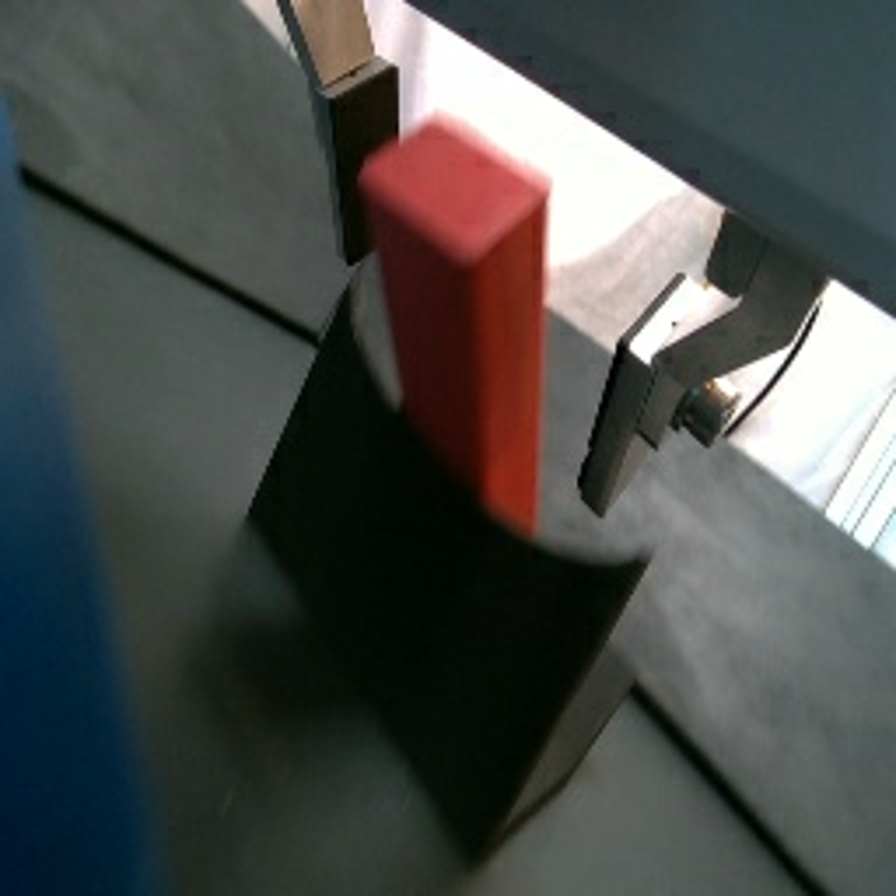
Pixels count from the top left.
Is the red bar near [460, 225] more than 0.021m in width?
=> Yes
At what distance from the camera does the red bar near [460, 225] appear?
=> 11.5cm
